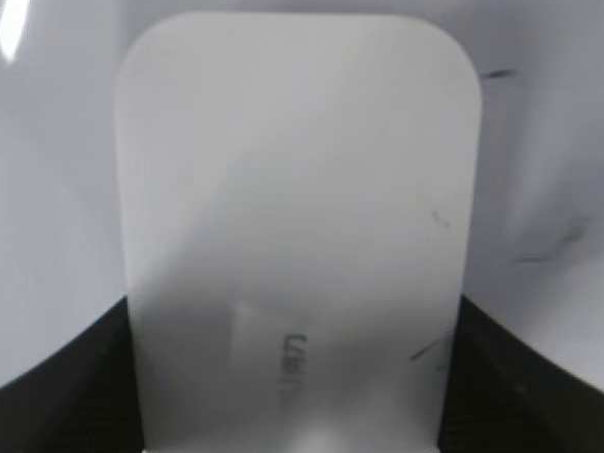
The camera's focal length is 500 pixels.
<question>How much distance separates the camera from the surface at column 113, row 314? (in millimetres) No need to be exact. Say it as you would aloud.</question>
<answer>ninety-nine millimetres</answer>
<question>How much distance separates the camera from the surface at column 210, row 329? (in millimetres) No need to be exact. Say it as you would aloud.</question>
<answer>ninety-two millimetres</answer>
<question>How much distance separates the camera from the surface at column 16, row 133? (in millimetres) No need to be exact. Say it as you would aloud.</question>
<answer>one hundred twenty-six millimetres</answer>
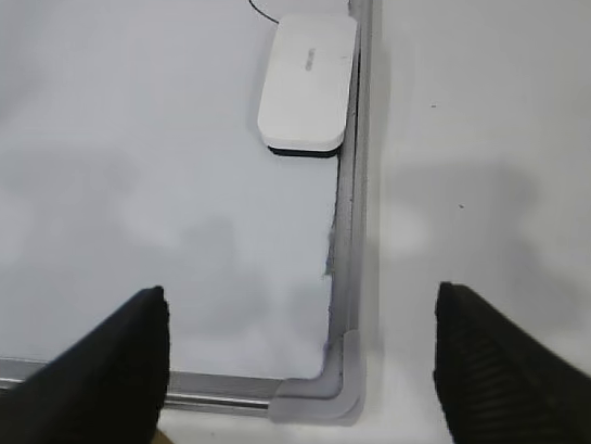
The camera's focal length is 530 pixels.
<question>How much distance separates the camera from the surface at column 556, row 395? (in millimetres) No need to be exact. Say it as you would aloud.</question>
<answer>seventy-six millimetres</answer>
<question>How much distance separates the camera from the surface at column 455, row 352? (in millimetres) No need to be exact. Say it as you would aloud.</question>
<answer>one hundred six millimetres</answer>
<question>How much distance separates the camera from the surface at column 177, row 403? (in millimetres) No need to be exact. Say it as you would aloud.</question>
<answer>two hundred ninety-five millimetres</answer>
